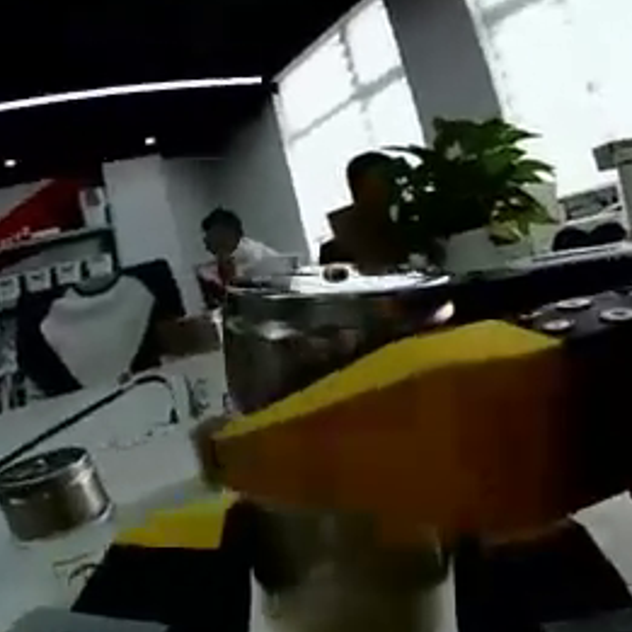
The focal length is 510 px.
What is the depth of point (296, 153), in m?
4.39
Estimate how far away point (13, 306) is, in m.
3.97
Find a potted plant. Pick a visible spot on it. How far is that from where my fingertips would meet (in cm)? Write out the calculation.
Where the fingertips would meet: pixel (346, 470), depth ≈ 12.4 cm
Potted plant: pixel (466, 204), depth ≈ 96.4 cm
Forward = object depth - fingertip depth = 96.4 - 12.4 = 84.0 cm
Right of the fingertips ≈ 21.4 cm
Down from the fingertips ≈ -18.5 cm
Total distance = √(forward² + right² + down²) = √(84.0² + 21.4² + (-18.5)²) = 88.6 cm
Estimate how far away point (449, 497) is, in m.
0.06
